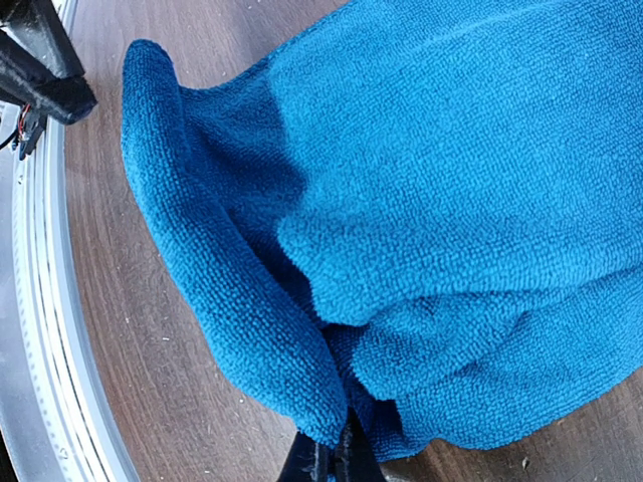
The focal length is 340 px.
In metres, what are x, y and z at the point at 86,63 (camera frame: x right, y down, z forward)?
(-0.211, -0.154, 0.221)

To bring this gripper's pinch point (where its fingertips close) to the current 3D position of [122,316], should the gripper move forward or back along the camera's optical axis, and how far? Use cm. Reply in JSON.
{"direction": "forward", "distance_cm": 6.1}

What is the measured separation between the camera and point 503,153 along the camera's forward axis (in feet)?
0.241

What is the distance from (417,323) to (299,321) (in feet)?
0.091

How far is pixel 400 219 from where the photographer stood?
82mm

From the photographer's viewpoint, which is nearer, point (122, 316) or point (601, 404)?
point (601, 404)

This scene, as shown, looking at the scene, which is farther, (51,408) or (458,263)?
(51,408)

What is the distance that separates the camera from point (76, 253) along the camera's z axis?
18.4cm

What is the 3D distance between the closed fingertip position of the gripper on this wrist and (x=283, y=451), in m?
0.032

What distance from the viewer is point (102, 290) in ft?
0.540

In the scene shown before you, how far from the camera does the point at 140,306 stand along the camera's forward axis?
14.7 centimetres

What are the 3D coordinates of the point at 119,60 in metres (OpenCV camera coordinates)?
(-0.147, -0.126, 0.188)

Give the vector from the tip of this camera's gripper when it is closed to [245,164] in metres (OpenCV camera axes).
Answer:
(-0.028, -0.079, 0.015)

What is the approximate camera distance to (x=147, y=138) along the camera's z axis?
8.1 cm

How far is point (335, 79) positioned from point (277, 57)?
0.031 m

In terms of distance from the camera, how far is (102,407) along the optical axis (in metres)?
0.175

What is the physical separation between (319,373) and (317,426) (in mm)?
14

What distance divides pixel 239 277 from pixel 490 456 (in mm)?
88

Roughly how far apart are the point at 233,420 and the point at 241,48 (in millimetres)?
156

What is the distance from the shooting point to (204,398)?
4.91 inches

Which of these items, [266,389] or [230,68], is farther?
[230,68]

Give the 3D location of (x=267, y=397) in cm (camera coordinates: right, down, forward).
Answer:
(-1.4, 3.7, 7.3)

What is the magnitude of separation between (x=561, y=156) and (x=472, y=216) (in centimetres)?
2.8

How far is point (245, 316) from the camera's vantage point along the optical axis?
0.074 meters

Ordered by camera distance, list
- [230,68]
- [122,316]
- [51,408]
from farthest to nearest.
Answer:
[51,408]
[122,316]
[230,68]

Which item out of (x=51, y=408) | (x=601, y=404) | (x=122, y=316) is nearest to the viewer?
(x=601, y=404)

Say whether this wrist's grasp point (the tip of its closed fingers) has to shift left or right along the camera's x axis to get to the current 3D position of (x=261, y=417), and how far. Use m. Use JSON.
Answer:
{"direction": "left", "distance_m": 0.025}
